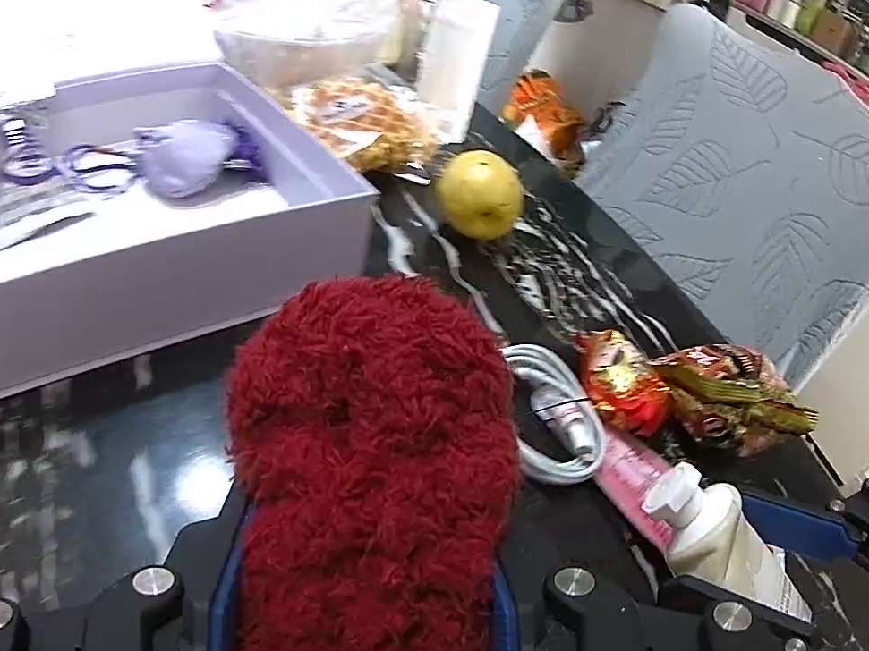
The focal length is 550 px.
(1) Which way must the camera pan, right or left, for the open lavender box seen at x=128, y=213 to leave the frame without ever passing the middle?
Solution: right
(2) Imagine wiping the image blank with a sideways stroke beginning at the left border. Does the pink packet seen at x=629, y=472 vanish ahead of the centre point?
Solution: no
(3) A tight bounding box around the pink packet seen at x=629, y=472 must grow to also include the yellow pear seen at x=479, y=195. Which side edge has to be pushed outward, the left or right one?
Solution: left
